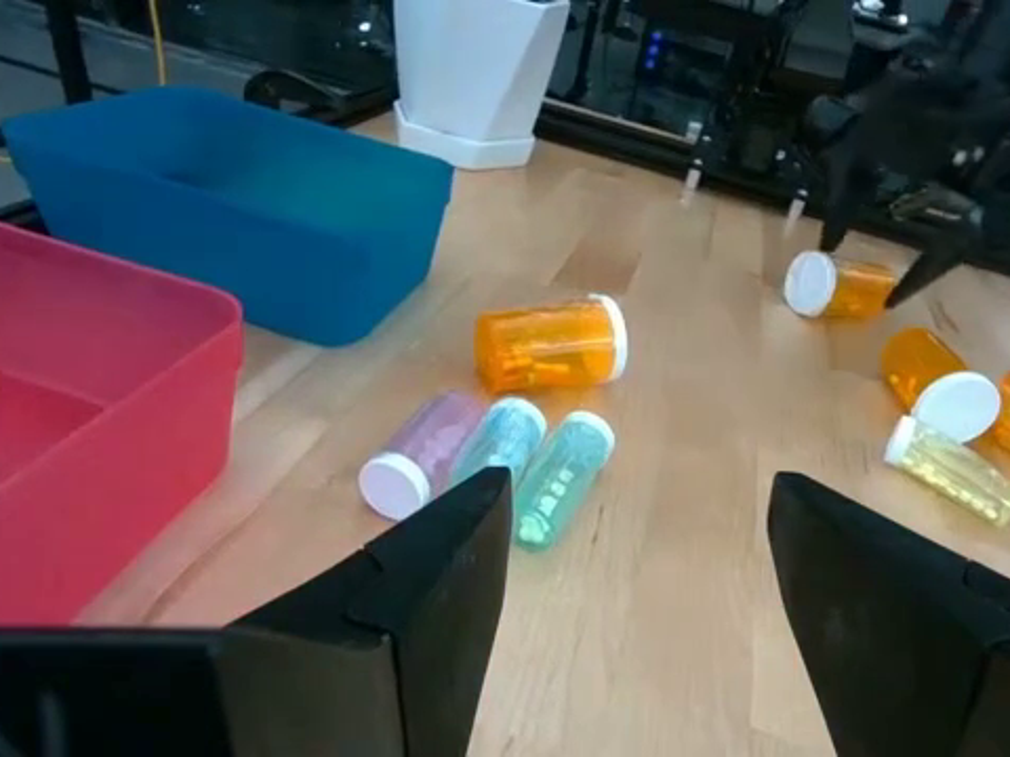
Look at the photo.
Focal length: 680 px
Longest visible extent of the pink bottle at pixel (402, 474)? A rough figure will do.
6 centimeters
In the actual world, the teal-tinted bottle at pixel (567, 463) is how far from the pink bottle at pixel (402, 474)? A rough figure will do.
7 centimeters
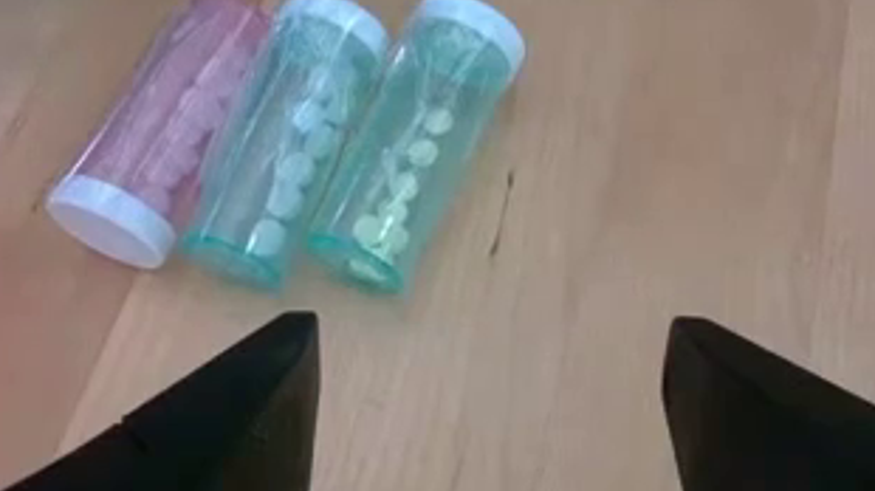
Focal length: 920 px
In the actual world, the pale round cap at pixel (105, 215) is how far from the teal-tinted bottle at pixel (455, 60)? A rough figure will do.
8 centimeters
